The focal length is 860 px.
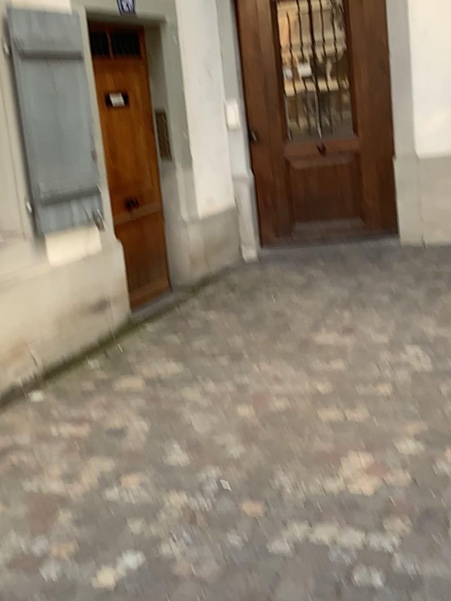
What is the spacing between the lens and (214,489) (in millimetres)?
3167

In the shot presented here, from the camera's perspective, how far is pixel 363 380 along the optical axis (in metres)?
4.01

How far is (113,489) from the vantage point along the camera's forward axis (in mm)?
3264

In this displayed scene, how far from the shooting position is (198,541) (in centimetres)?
284

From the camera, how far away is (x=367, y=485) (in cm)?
305

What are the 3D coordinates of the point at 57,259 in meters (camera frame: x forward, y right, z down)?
(4.77, -0.94, -0.23)

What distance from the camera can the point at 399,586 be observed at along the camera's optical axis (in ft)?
8.19

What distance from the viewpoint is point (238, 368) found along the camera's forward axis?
4.41 metres

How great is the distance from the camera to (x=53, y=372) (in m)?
4.75

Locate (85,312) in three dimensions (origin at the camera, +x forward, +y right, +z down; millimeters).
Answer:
(4964, -812, 67)

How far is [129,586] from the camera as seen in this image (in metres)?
2.64
